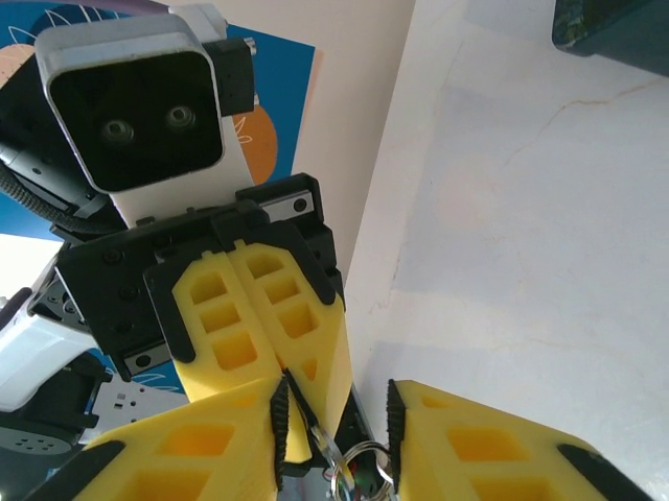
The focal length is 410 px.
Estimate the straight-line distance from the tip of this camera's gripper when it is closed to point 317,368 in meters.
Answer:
0.015

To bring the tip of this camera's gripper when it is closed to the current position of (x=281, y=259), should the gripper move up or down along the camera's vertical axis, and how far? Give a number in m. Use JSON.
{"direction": "up", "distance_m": 0.031}

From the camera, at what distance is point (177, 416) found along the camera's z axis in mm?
71

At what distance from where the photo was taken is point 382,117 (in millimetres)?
743

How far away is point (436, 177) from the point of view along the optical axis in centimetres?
46.7

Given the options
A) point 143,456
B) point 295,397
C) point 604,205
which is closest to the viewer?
point 143,456

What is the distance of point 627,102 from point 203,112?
0.816 feet

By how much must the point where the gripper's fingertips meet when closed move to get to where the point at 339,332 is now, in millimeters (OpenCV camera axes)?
(1, -11, 22)

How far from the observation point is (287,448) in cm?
10.2

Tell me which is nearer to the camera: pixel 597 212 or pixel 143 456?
pixel 143 456

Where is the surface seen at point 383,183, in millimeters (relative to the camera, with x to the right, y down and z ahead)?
(81, -103, 640)

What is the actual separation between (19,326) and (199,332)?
0.245 m

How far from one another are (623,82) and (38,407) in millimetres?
538

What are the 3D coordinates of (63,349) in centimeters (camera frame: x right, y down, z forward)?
(-19.8, 7.4, 30.0)

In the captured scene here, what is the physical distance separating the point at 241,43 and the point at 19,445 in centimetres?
45.8

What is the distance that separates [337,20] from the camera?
684 mm

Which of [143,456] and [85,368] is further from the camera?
[85,368]

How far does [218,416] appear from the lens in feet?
0.236

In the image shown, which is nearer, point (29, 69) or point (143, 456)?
point (143, 456)

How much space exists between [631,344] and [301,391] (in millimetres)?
203

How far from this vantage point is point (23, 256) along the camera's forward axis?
0.701 meters

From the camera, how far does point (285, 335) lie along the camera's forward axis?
0.371 feet

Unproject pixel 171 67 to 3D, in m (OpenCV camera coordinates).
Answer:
(-0.043, -0.050, 0.111)

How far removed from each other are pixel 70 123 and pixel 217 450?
0.093 meters

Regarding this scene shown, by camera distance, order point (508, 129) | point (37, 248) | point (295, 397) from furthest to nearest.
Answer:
1. point (37, 248)
2. point (508, 129)
3. point (295, 397)

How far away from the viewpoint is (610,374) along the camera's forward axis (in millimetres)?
224

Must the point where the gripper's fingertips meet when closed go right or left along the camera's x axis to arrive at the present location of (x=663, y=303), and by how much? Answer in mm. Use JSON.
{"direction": "right", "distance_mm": 165}
